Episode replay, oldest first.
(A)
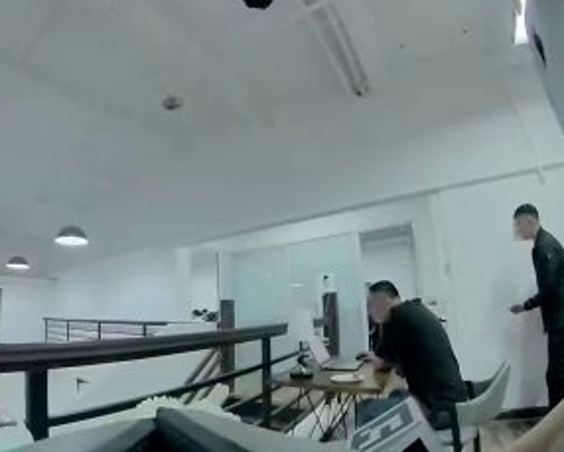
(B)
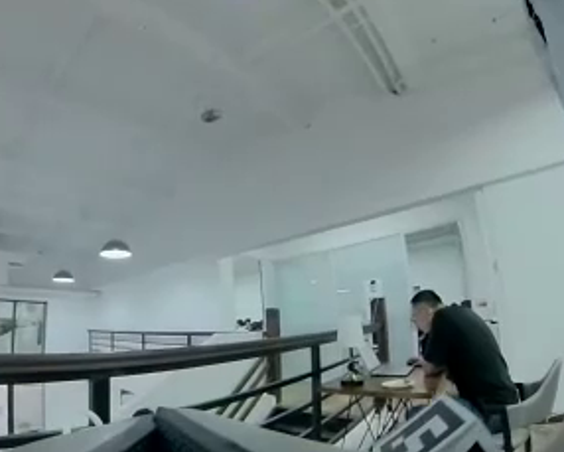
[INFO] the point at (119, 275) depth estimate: 5.7 metres
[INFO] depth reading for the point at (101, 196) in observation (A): 5.0 metres
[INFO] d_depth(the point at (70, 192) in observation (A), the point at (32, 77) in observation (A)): 2.2 metres
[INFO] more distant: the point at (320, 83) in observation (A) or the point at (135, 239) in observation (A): the point at (135, 239) in observation (A)
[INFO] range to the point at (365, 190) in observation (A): 3.3 metres
